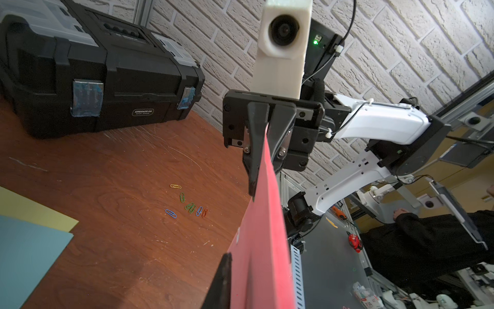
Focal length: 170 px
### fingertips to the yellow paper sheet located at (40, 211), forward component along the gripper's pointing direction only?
14.5 cm.

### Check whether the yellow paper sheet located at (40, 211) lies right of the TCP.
No.

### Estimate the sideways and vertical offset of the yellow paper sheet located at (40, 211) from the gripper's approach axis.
Left 31.7 cm; down 10.2 cm.

